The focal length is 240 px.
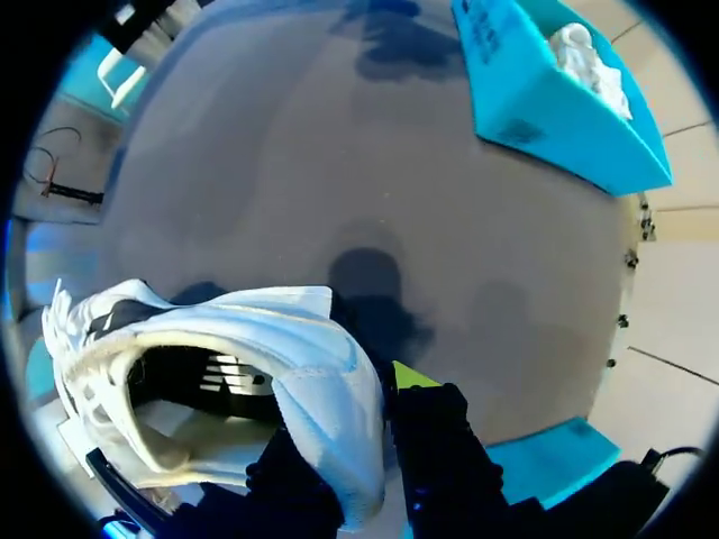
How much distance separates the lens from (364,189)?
0.218 m

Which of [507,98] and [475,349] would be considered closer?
[507,98]

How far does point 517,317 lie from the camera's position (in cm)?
23.5

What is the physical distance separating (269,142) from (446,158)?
19.2 cm

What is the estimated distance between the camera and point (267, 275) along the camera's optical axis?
0.725 ft

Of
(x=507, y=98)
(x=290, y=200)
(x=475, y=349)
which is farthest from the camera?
(x=475, y=349)

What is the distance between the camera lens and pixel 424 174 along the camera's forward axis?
0.716 feet

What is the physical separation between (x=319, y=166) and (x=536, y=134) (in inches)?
9.08

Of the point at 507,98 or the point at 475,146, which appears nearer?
the point at 507,98

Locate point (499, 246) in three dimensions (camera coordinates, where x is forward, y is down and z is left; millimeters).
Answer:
(227, -32, -133)

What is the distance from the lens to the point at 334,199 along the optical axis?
21.7cm

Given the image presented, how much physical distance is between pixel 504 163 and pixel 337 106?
0.653 ft

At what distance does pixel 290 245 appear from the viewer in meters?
0.220

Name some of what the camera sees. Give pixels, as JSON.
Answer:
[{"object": "shoe", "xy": [237, 358]}]

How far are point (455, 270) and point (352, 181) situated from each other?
135mm

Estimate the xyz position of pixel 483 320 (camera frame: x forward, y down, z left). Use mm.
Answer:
(233, 48, -117)

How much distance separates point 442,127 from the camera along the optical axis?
21.4cm

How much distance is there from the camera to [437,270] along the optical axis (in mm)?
227
